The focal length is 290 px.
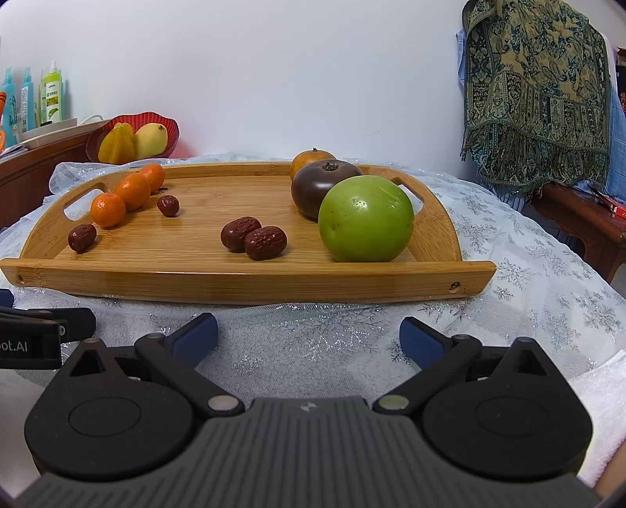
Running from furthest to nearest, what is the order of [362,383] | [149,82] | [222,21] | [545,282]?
[149,82] > [222,21] > [545,282] > [362,383]

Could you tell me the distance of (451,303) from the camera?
0.569 ft

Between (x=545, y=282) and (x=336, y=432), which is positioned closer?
(x=336, y=432)

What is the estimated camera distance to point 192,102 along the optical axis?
0.617 meters

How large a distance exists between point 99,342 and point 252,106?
67.7cm

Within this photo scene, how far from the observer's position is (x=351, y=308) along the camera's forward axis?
0.166m

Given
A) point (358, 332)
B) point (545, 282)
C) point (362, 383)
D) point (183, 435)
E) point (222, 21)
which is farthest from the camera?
point (222, 21)

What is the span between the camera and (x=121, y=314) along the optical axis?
0.493 ft

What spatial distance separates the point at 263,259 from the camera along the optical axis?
0.639ft

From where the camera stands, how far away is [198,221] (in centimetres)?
24.4

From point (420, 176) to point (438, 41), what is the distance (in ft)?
1.354

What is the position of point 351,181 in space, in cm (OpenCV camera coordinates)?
(2.5, -4.2, 17.2)

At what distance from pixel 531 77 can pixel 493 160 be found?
0.284 meters

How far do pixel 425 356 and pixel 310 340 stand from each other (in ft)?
0.207

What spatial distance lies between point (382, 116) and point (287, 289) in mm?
630

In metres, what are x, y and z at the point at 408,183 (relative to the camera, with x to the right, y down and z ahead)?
(0.097, -0.066, 0.274)

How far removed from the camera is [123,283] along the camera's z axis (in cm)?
14.9

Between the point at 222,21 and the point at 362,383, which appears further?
the point at 222,21

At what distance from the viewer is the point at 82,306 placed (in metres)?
0.146

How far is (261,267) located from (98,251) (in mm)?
153

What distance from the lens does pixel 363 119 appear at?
651 millimetres

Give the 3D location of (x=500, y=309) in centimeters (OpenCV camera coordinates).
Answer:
(13.1, 4.1, 16.8)

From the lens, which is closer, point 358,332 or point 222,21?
point 358,332
